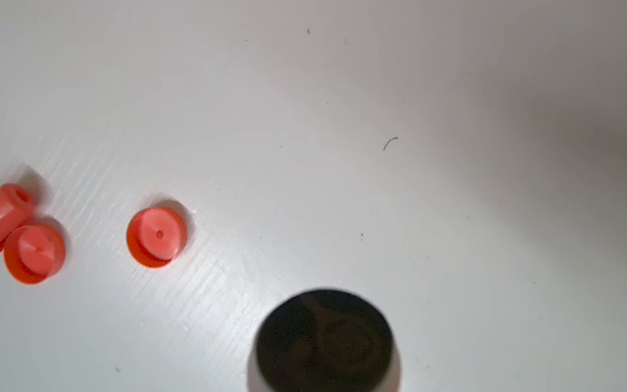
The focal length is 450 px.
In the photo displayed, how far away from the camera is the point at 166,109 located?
21.1 centimetres

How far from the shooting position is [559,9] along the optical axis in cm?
18.8

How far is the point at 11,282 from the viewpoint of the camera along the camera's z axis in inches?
9.02

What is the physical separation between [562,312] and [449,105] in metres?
0.10

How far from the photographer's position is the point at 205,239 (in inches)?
8.51

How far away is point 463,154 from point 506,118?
0.076 ft

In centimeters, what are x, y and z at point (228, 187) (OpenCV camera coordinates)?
(-3.9, -0.4, 21.2)

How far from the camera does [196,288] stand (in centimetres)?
21.9

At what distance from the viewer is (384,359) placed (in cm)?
8.2

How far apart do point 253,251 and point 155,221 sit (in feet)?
0.16

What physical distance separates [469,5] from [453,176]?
0.229ft

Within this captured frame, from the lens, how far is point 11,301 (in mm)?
230

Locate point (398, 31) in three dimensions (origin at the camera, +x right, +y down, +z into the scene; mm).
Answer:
(38, -68, 196)

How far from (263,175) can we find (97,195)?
0.08 meters

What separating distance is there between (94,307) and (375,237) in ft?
0.46

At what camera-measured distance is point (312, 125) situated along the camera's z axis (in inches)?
8.05

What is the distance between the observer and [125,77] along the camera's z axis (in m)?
0.21

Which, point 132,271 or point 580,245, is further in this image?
point 132,271

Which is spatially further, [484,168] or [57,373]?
[57,373]

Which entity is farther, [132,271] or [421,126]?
[132,271]

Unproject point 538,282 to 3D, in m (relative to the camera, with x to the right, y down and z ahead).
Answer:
(0.100, 0.035, 0.203)
